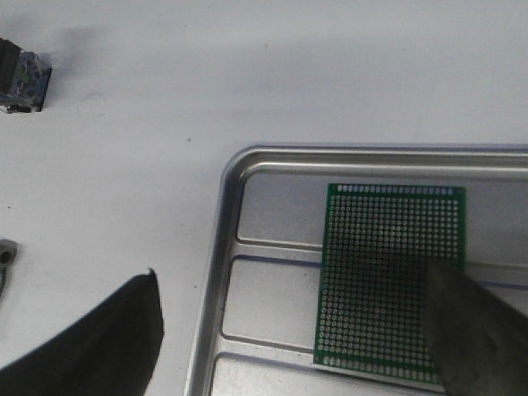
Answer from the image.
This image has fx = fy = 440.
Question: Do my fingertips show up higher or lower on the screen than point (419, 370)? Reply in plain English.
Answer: In the 2D image, the fingertips appear higher than point (419, 370).

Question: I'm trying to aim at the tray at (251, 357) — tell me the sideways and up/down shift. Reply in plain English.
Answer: I'd say 0.018 meters to the left and 0.074 meters down.

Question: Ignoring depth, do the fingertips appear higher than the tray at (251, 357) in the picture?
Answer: Yes.

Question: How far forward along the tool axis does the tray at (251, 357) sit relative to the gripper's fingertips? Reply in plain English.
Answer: About 0.062 meters, forward only.

